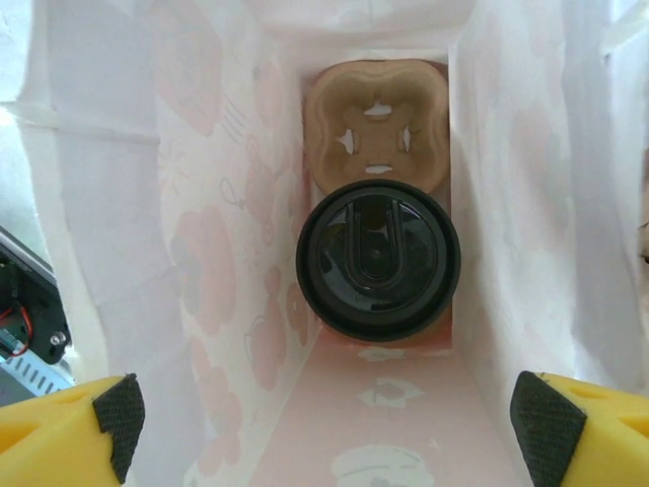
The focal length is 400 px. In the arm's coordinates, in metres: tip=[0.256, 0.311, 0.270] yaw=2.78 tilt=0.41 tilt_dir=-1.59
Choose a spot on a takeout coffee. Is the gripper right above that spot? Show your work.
Takeout coffee: pixel (377, 259)
Going straight down, the gripper lands at: (357, 299)
Gap right in the picture: about 0.011 m
Gap up in the picture: about 0.019 m
Picture right, in the arm's axes = (cos(yaw), sin(yaw)) = (cos(2.78), sin(2.78)) = (-0.935, 0.354)
Picture up, in the arm's axes = (-sin(yaw), cos(yaw)) = (-0.354, -0.935)
Move = gap right * picture right + gap up * picture up = 0.011 * (-0.935, 0.354) + 0.019 * (-0.354, -0.935) = (-0.017, -0.014) m
Goal = tip + move = (0.256, 0.311) + (-0.017, -0.014) = (0.239, 0.297) m
Length of the move = sqrt((-0.017)^2 + (-0.014)^2) = 0.022 m
Lined up (within 0.02 m)? 0.022 >= 0.02, so no
